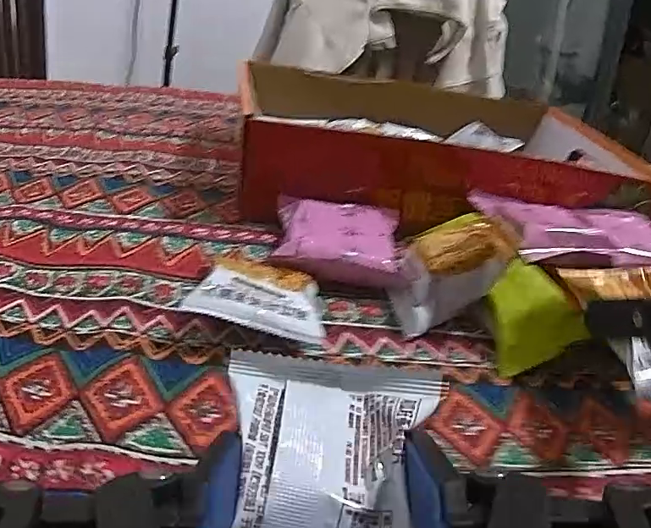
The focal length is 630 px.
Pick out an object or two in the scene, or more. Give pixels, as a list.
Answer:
- white packet (323, 490)

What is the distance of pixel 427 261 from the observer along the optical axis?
32.4 cm

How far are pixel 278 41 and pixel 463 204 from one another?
102.1 centimetres

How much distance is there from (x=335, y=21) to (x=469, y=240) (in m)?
1.11

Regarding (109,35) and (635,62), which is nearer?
(109,35)

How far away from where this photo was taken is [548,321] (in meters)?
0.30

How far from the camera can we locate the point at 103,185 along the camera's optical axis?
0.43 m

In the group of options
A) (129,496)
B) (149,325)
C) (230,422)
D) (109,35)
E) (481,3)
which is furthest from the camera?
(109,35)

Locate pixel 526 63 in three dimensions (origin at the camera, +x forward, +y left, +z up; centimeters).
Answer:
(247.4, -83.9, 84.9)

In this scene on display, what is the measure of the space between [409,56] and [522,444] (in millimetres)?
1250

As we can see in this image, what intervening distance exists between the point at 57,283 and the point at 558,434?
258mm

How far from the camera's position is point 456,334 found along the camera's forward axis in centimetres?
32.7

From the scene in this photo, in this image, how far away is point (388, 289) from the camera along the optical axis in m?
0.35

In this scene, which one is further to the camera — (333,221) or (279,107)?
(279,107)

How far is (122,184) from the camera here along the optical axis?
43.7cm

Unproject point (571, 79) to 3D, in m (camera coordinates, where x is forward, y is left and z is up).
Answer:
(2.319, -0.975, 0.745)

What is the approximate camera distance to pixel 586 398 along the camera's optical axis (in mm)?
291

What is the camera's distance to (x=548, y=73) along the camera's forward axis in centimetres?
241.3
